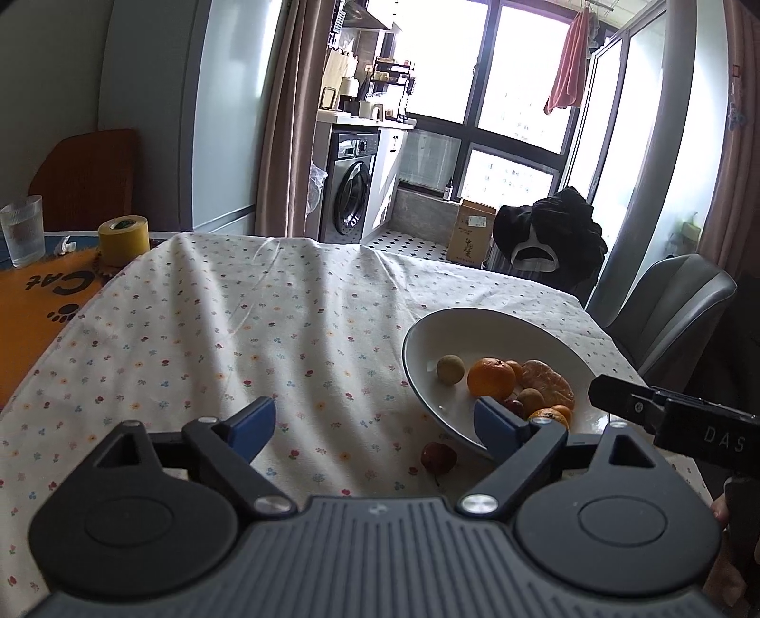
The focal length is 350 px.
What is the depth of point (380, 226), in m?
2.741
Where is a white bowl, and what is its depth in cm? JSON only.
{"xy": [470, 333], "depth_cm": 36.6}
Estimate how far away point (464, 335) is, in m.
0.362
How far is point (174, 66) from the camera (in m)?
0.662
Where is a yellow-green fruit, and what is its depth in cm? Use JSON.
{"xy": [450, 370], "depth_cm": 30.9}
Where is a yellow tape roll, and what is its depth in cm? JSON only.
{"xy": [122, 236], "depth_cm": 38.3}
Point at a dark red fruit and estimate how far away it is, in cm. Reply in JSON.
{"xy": [439, 458], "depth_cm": 22.9}
